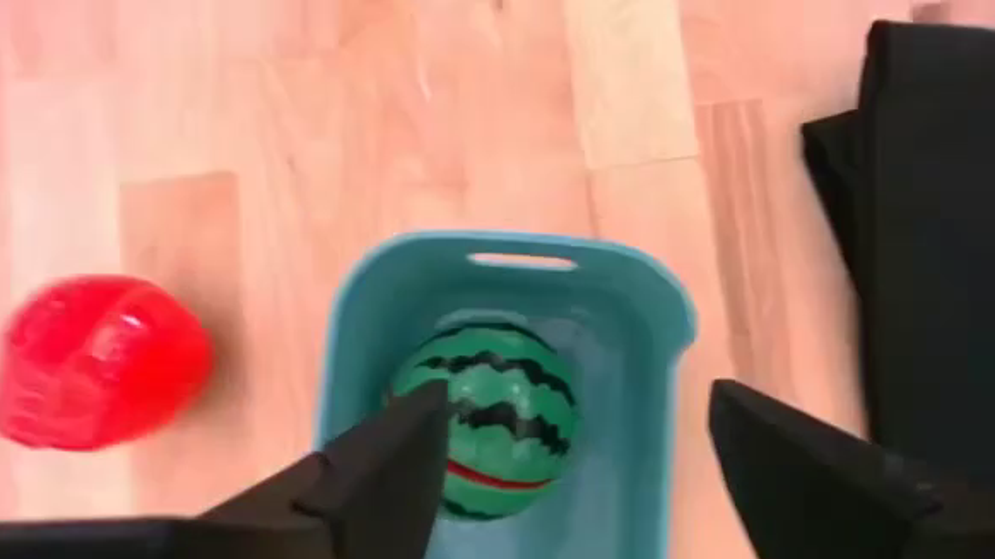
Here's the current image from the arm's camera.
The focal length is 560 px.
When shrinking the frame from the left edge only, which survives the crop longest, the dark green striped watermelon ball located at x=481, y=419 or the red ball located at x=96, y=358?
the dark green striped watermelon ball

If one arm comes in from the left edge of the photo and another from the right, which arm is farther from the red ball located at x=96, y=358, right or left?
right

